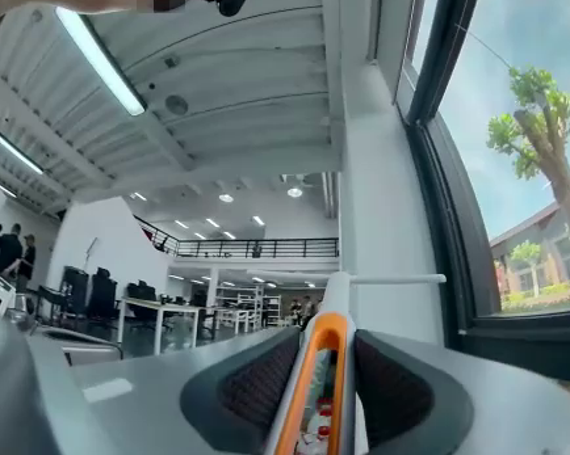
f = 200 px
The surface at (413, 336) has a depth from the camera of 424 millimeters.
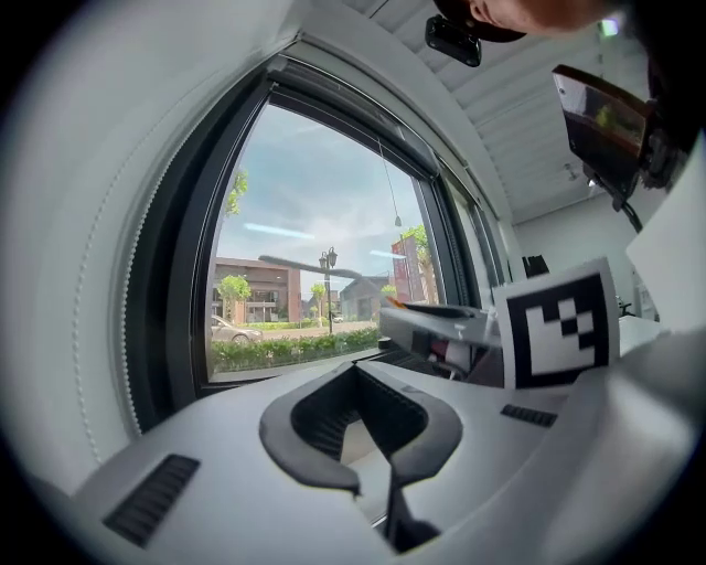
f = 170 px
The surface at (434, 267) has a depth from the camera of 677 millimeters.
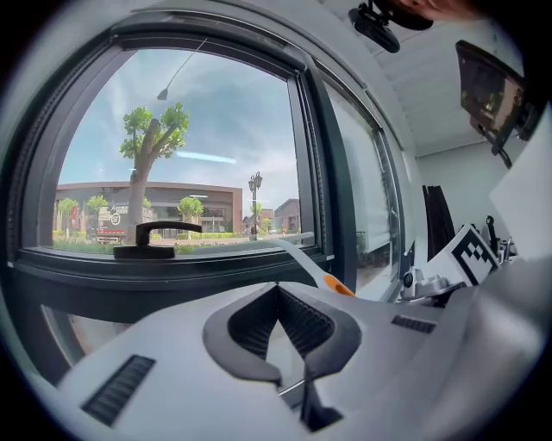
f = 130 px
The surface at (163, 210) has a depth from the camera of 231 millimeters.
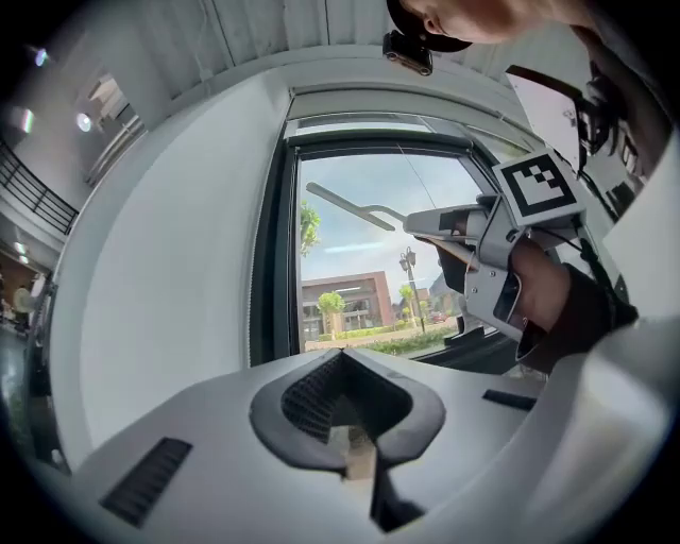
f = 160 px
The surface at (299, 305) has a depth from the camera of 345 millimeters.
